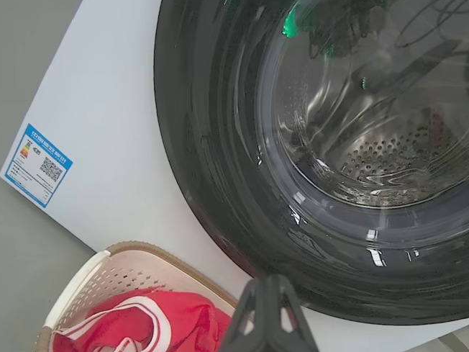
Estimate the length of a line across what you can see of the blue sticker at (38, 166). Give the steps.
Physical size ≈ 6.3 cm
Edges: (17, 150), (60, 183)
Size in pixels = √((60 - 17)² + (183 - 150)²) = 54 px
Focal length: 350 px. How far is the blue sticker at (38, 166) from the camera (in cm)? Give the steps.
Distance from the camera = focal length × physical size / size in pixels = 350 × 6.3 / 54 = 40.8 cm
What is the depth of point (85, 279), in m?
0.352
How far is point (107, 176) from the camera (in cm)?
41.4
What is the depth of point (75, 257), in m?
0.482
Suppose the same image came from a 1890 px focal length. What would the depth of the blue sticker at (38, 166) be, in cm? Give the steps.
Distance from the camera = focal length × physical size / size in pixels = 1890 × 6.3 / 54 = 220.5 cm
